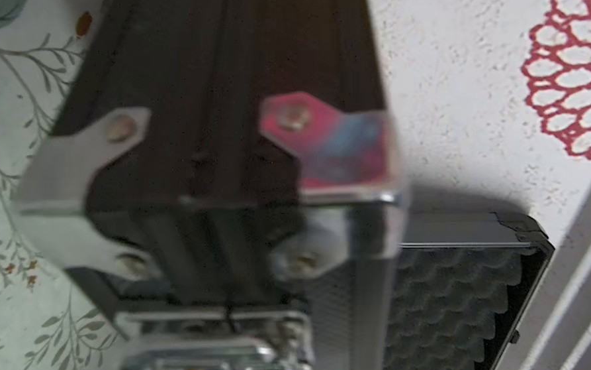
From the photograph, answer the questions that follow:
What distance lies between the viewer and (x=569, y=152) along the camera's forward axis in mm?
430

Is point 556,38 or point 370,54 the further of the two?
point 556,38

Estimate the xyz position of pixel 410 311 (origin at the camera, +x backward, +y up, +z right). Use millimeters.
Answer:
(-545, -140, 134)

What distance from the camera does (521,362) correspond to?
0.615 m

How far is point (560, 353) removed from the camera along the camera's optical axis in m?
0.574

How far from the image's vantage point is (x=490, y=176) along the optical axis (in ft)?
1.578

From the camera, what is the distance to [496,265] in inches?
19.38

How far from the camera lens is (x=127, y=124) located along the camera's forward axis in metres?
0.076

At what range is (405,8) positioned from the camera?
0.416m

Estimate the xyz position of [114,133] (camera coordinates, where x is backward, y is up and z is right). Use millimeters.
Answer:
(-75, 8, -32)

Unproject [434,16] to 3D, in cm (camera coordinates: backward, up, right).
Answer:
(-40.9, 14.5, 12.5)

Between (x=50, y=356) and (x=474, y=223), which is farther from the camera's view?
(x=474, y=223)

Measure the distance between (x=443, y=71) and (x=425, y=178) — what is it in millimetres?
127

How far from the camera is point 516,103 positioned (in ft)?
1.396

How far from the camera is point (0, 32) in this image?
0.137 metres

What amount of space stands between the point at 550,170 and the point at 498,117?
7.1cm

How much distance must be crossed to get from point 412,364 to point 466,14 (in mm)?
429

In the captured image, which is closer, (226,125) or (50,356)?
(226,125)

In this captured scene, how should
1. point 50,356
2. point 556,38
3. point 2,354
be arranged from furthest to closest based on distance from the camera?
point 556,38 → point 50,356 → point 2,354

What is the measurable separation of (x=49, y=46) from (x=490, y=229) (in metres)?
0.437

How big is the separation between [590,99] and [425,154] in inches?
6.11

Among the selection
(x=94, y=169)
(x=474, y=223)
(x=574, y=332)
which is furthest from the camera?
(x=574, y=332)

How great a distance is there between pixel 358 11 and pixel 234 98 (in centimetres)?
3.3
